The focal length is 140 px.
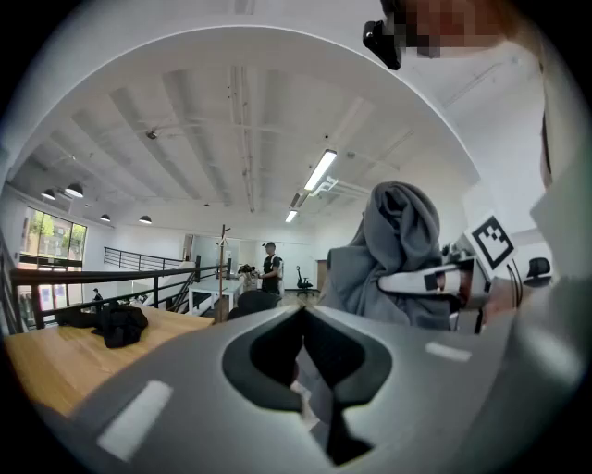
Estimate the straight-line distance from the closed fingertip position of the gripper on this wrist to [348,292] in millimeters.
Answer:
98

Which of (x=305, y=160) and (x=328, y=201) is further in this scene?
(x=328, y=201)

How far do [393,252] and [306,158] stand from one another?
10.131 ft

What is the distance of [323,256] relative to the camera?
529.8 cm

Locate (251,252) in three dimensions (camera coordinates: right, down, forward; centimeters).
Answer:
(-212.6, 70.9, 598.3)

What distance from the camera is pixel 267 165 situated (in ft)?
9.932

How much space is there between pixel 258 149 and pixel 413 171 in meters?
2.966

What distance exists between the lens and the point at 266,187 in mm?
4033

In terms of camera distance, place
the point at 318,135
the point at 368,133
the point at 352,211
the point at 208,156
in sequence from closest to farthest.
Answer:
the point at 368,133
the point at 318,135
the point at 208,156
the point at 352,211

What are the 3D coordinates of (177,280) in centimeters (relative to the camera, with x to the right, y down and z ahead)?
(-357.5, 128.5, 322.6)

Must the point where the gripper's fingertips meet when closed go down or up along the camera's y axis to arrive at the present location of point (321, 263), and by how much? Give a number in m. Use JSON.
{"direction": "down", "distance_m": 1.029}

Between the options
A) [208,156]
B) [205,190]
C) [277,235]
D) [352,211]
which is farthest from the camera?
[277,235]

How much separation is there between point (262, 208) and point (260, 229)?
89.9cm

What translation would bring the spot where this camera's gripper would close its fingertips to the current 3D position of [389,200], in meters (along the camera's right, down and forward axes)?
(0.114, -0.102, 0.055)

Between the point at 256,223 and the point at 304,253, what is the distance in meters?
2.468

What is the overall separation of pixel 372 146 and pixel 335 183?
965mm

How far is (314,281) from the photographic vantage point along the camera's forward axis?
226.55 inches

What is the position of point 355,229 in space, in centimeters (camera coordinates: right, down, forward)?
(153.4, -19.6, 361.6)

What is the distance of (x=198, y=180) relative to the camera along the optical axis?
3.814m

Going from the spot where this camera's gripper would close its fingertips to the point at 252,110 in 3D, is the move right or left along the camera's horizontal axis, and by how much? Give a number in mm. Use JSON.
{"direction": "left", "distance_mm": 706}

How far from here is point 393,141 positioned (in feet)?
5.965

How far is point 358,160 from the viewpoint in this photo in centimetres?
247.3

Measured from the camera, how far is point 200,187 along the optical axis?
165.44 inches

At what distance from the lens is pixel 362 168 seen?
8.788 feet

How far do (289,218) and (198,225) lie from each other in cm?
421.3

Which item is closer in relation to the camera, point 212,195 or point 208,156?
point 208,156
